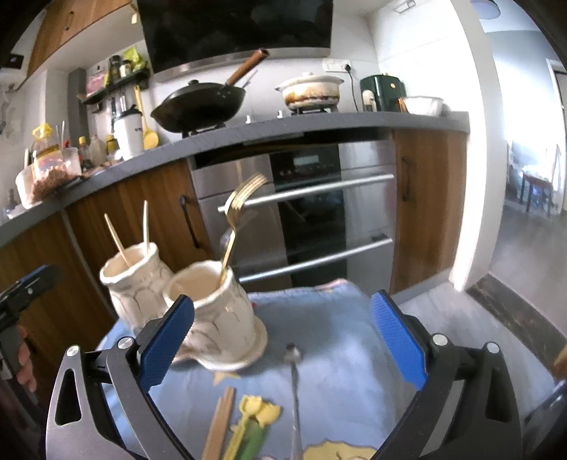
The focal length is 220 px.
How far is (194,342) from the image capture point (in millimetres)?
190

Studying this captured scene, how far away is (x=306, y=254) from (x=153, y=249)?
490 mm

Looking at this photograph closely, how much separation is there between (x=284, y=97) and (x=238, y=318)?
0.825m

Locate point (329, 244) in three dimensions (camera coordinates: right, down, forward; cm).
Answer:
(14.0, 4.4, 65.8)

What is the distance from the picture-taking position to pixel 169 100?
0.543m

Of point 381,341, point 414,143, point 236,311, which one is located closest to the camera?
point 236,311

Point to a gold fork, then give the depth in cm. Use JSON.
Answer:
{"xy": [237, 212], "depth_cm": 22.4}

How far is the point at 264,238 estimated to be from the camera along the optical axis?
608 millimetres

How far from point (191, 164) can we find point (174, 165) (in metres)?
0.043

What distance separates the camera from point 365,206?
63.5 cm

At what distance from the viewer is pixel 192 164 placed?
1.677 ft

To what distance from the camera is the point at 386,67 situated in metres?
0.912

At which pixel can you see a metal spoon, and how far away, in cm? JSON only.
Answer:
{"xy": [296, 387], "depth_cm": 19.5}

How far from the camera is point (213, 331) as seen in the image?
0.188 m

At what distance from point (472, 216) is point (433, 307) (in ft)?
1.473

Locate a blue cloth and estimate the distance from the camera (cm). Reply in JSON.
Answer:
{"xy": [337, 337], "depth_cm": 24.9}

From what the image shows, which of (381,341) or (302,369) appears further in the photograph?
(381,341)

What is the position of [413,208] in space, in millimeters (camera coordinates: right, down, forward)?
(456, -79, 678)

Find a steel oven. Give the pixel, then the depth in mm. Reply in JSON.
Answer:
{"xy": [319, 212], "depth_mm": 612}

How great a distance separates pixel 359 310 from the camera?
28.4cm

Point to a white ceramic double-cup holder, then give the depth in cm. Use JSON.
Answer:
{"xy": [212, 312], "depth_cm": 18.9}
